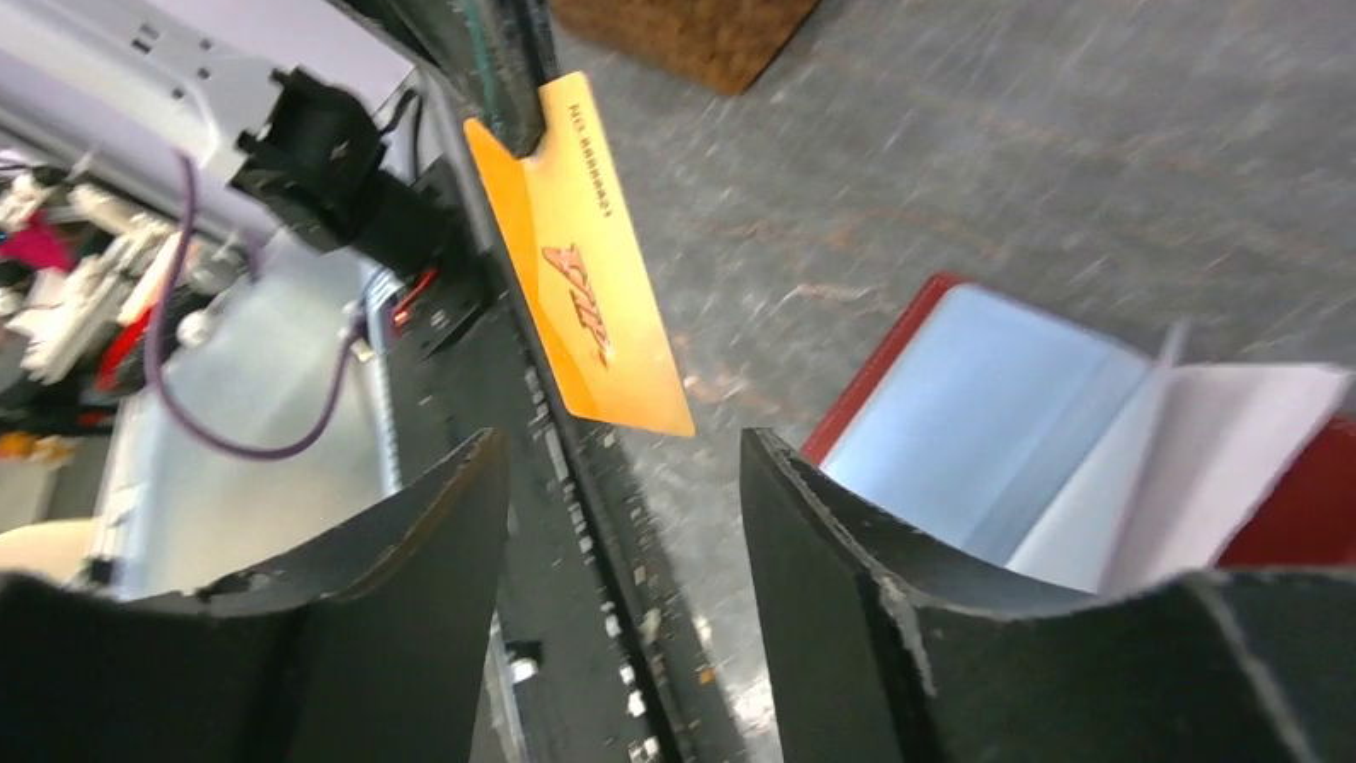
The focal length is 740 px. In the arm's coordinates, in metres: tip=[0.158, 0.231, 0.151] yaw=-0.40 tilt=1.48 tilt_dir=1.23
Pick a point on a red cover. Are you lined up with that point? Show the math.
Red cover: pixel (1298, 532)
Going straight down, the gripper lands at: (886, 595)
Offset right in the image ≈ 0.108 m
Offset up in the image ≈ -0.004 m
Image right, in the arm's axes = (cos(yaw), sin(yaw)) = (cos(-0.40), sin(-0.40)) = (0.921, -0.389)
Image up, in the arm's axes = (-sin(yaw), cos(yaw)) = (0.389, 0.921)
Move = offset right · image right + offset up · image up = 0.108 · (0.921, -0.389) + (-0.004) · (0.389, 0.921) = (0.098, -0.046) m
Goal = tip + move = (0.158, 0.231) + (0.098, -0.046) = (0.256, 0.185) m
Distance to move = √(0.098² + (-0.046)²) = 0.108 m
Lined up (within 0.02 m)? 0.108 ≥ 0.02, so no
